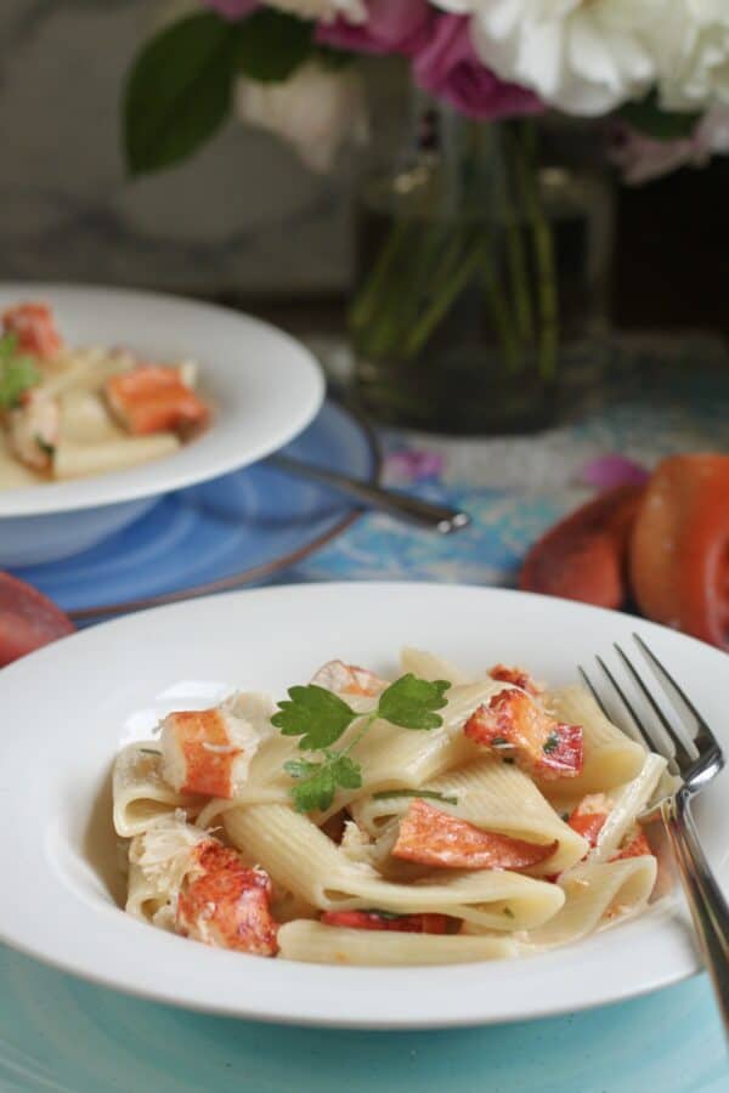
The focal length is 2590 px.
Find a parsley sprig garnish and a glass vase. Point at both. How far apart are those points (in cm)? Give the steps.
Parsley sprig garnish: at (333, 725), depth ≈ 71.3 cm
Glass vase: at (478, 276), depth ≈ 112.7 cm
Gap in the image plane ≈ 17.7 cm
Depth gap = 112.7 − 71.3 = 41.4 cm
Straight-line distance = √(gap in the image plane² + depth gap²) = √(17.7² + 41.4²) = 45.0 cm
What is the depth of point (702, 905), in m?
0.64
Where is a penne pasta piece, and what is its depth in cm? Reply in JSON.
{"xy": [369, 890], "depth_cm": 67.3}
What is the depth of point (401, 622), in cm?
80.3
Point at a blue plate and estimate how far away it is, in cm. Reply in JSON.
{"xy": [219, 530], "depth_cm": 98.1}
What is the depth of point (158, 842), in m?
0.69
